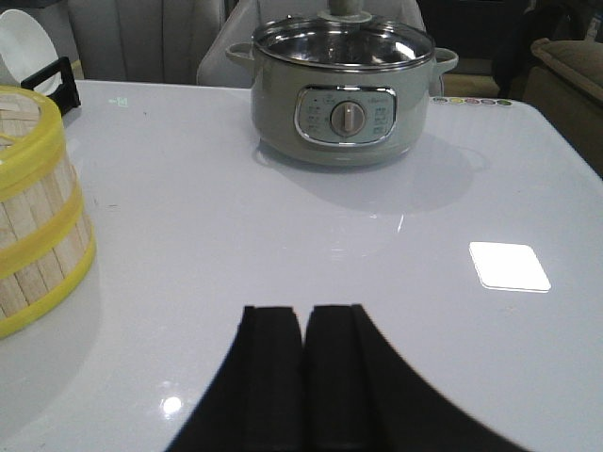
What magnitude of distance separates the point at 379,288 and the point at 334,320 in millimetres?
327

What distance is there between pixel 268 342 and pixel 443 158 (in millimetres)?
602

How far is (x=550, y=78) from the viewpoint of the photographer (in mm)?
1453

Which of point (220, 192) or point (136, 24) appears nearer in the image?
point (220, 192)

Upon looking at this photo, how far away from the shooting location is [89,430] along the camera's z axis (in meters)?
0.316

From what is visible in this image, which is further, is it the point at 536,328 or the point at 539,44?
the point at 539,44

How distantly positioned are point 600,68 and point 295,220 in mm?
1193

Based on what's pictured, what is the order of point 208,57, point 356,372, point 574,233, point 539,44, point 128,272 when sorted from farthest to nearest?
point 539,44
point 208,57
point 574,233
point 128,272
point 356,372

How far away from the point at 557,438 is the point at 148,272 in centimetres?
35.6

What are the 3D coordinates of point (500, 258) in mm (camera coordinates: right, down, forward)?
(206, 44, 475)

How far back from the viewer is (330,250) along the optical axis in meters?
0.470

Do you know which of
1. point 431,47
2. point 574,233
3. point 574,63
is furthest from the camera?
point 574,63

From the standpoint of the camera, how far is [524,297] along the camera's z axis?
432 mm

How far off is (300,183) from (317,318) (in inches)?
18.80

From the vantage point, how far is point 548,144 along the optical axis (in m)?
0.702

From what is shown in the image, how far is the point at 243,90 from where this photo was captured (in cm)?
84.4

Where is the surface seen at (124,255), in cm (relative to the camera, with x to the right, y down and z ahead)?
(-17.2, 4.0, 46.2)

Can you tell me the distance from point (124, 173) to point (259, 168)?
17.1 centimetres

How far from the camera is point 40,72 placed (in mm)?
653

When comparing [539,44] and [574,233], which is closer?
[574,233]

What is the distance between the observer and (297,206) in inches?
21.23

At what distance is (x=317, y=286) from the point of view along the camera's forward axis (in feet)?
1.400

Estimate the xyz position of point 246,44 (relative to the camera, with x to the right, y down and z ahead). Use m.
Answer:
(-0.071, -0.232, 0.634)
